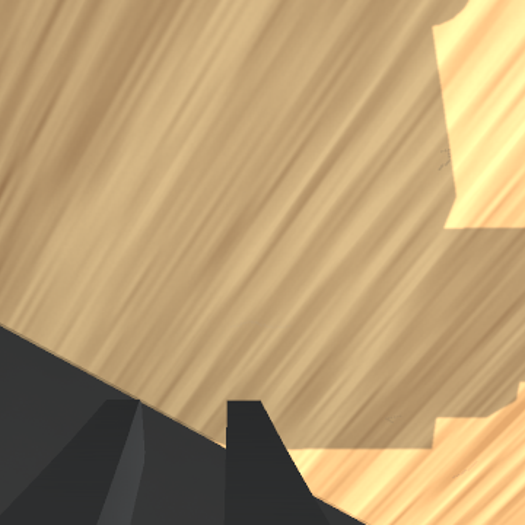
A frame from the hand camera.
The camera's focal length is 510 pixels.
How far off are the gripper fingertips from point (28, 465)? Reply in plain English.
=> The gap between the jaw tips and point (28, 465) is about 10.5cm.
